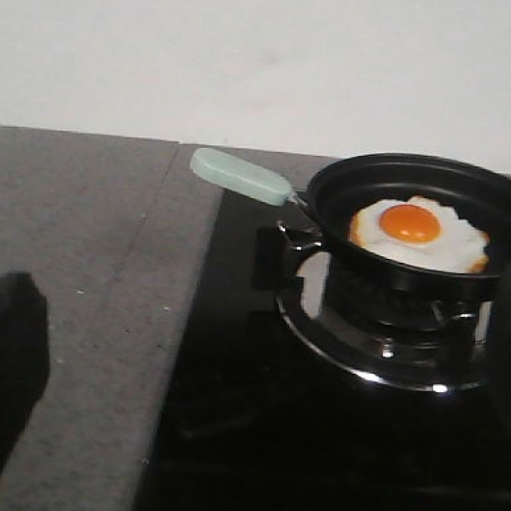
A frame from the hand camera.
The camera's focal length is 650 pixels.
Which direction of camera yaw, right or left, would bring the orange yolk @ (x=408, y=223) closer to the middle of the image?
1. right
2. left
1. right

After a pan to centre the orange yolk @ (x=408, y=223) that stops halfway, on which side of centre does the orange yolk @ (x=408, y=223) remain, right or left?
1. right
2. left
1. right

